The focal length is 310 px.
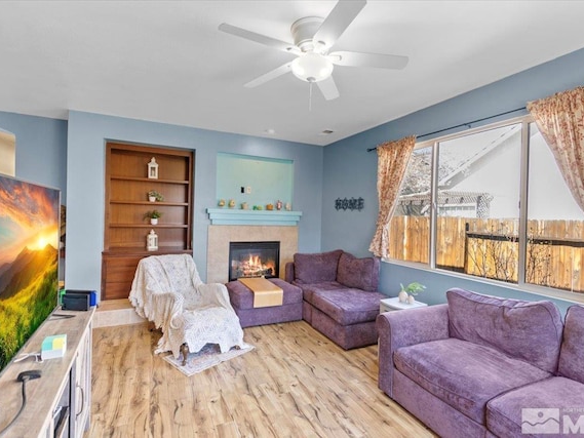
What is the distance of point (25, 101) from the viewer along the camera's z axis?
3.56m

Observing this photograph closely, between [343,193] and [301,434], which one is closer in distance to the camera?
[301,434]

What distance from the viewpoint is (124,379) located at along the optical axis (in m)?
2.61

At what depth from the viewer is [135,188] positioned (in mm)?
4636

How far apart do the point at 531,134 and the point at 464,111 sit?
0.67m

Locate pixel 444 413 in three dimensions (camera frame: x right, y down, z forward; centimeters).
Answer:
(96, 122, 190)

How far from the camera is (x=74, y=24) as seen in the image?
2.06 m

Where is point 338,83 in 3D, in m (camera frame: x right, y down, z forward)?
(0.43, -1.25, 2.83)

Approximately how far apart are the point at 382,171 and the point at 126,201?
3514 mm

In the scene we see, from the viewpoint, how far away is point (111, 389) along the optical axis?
2448mm

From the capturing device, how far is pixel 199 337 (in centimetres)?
287

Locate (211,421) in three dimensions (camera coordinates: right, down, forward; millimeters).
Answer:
(-545, 1381, 2109)

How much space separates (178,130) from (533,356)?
4.55 metres

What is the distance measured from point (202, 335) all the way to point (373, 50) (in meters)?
2.82

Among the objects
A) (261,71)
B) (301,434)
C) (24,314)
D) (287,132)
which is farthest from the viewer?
(287,132)

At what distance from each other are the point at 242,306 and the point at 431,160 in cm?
278

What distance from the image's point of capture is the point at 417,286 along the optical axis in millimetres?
3118

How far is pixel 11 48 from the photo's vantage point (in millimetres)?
2386

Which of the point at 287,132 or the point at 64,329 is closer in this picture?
the point at 64,329

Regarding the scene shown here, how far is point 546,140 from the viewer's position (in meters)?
2.27

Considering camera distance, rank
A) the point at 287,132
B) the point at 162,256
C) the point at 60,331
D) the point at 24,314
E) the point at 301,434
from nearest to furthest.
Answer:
the point at 24,314
the point at 60,331
the point at 301,434
the point at 162,256
the point at 287,132

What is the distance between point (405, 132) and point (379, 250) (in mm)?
1492

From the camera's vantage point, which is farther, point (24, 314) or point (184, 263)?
point (184, 263)
